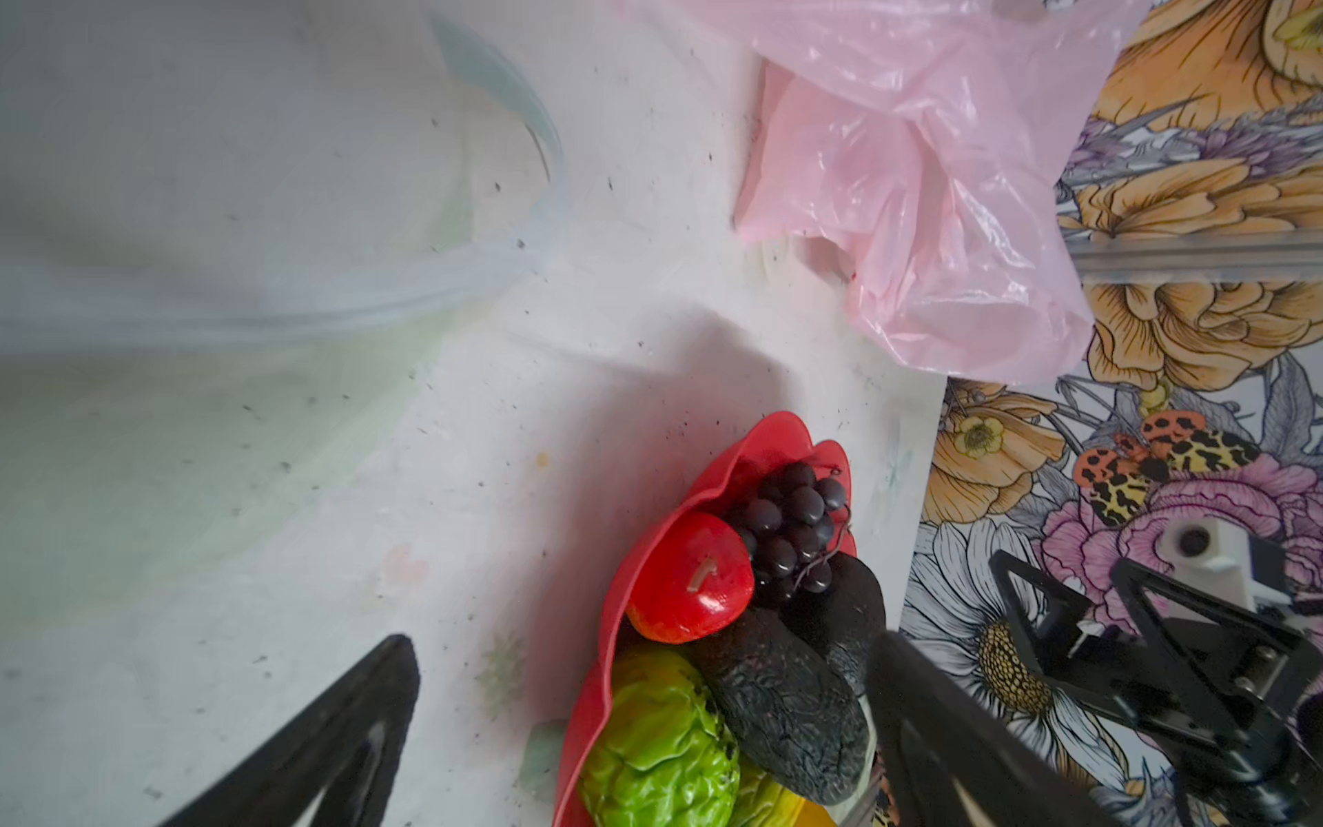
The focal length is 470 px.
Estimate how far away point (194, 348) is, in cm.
11.4
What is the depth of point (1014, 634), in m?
0.349
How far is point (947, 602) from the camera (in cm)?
68.5
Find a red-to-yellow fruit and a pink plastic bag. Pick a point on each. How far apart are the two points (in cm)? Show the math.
Red-to-yellow fruit: pixel (691, 595), depth ≈ 17.9 cm
Pink plastic bag: pixel (925, 116), depth ≈ 20.1 cm
Gap in the image plane ≈ 21.2 cm
Depth gap = 20.1 - 17.9 = 2.2 cm
Total distance = √(gap in the image plane² + depth gap²) = √(21.2² + 2.2²) = 21.3 cm
